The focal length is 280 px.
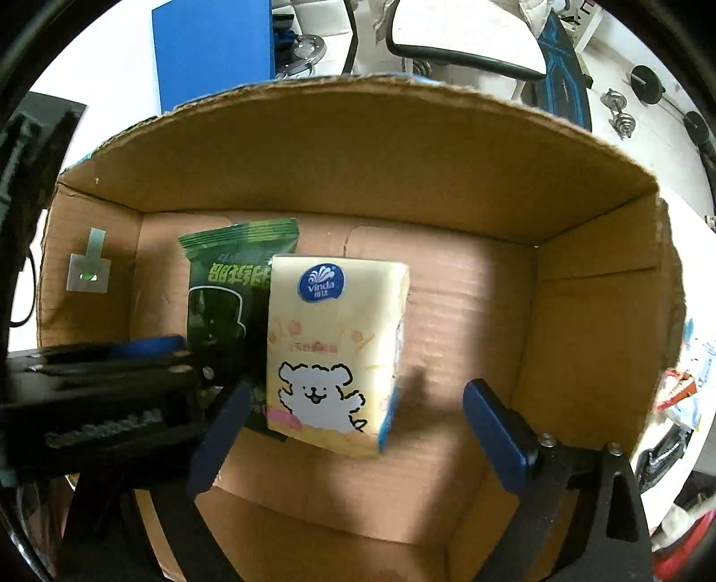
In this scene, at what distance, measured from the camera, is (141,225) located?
186mm

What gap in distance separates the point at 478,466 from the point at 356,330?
13.8 centimetres

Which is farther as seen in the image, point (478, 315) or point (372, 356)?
point (478, 315)

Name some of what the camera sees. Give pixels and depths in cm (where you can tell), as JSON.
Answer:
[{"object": "white dog", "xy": [316, 409], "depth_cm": 12.2}, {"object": "chair", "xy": [465, 35]}, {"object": "green snack packet", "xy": [223, 286], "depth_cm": 13.6}, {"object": "open cardboard box", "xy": [581, 323], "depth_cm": 8.9}, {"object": "blue board", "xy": [215, 49]}]

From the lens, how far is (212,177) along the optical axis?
0.119 m

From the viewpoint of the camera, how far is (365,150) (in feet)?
0.290

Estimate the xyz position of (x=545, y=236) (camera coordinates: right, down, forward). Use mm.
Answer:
(101, -36, 118)

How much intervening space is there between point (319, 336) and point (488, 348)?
0.103 meters

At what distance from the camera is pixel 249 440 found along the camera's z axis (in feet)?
0.590

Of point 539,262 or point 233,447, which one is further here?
point 233,447

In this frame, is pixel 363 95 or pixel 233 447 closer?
pixel 363 95

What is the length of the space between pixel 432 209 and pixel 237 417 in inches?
5.13

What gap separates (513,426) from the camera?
0.241 feet

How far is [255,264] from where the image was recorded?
5.47 inches

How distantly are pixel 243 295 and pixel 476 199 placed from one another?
12.3 centimetres

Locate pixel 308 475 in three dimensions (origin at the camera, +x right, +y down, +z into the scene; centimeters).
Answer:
(-3.5, 12.8, 17.4)

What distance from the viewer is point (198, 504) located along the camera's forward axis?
0.502 feet

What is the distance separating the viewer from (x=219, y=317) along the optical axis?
0.135m
